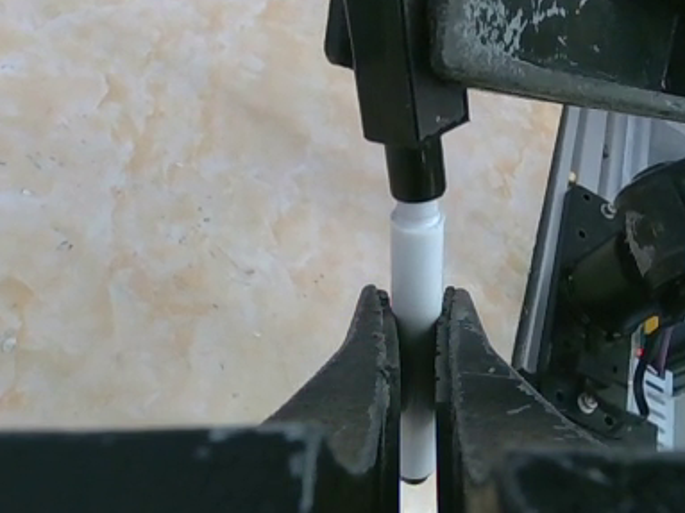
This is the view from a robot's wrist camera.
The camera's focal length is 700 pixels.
The distance from the white pen at [414, 256] to the spot at pixel [190, 338] is 29.3 centimetres.
The depth of the spot at pixel [92, 181] is 40.3 centimetres.
Of the pair the spot at pixel [299, 269] and the white pen at [414, 256], the one farther out is the spot at pixel [299, 269].
Between the spot at pixel [190, 338] and the spot at pixel [247, 465], the greater distance from the camera belongs to the spot at pixel [190, 338].
The distance separating the spot at pixel [92, 181] and the spot at pixel [299, 269] is roughly 12.6 centimetres.
